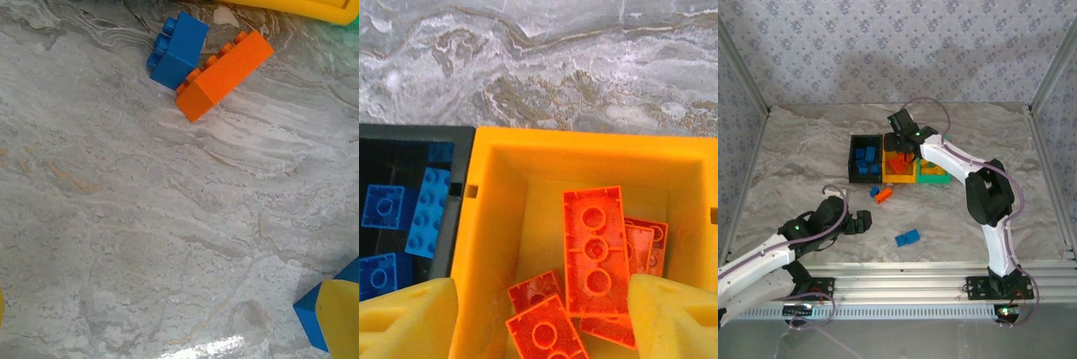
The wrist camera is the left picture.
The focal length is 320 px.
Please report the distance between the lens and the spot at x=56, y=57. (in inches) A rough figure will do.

Roughly 7 inches from the viewpoint.

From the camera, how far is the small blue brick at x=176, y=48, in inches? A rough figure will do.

The small blue brick at x=176, y=48 sits about 7 inches away.

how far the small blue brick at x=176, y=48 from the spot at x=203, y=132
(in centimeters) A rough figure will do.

Straight line: 6 centimeters.

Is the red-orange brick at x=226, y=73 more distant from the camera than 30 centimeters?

No.

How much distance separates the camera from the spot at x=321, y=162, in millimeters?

It's 253 millimeters away.

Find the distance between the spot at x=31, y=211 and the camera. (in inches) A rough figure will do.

About 6 inches.

